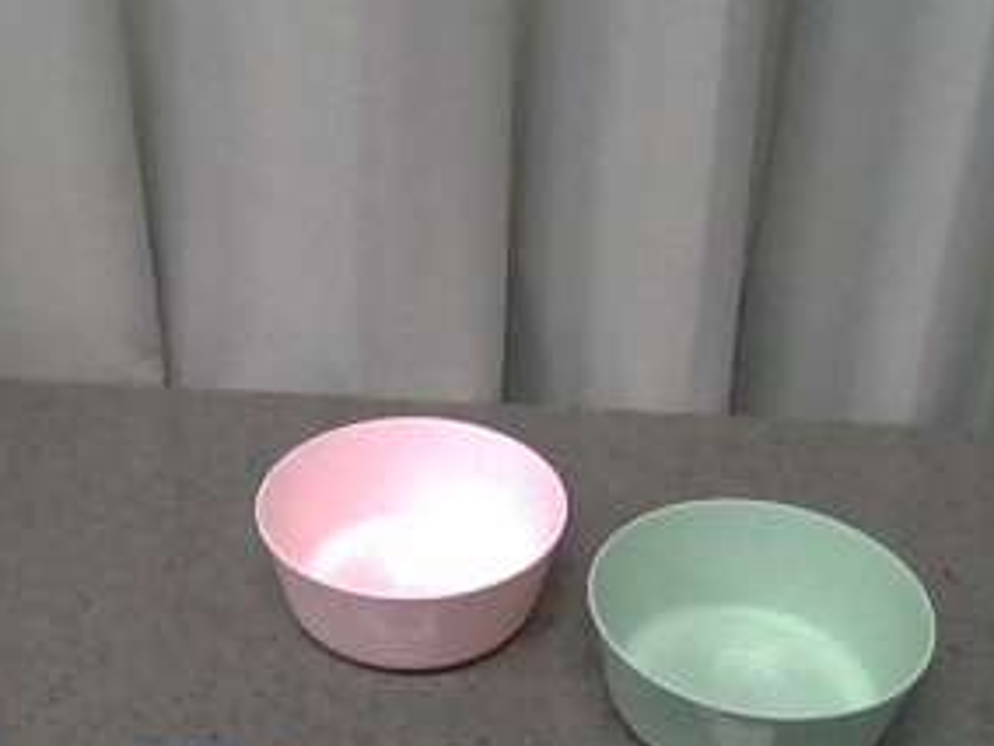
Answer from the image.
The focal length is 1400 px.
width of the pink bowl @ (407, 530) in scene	112 mm
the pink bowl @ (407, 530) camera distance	588 mm
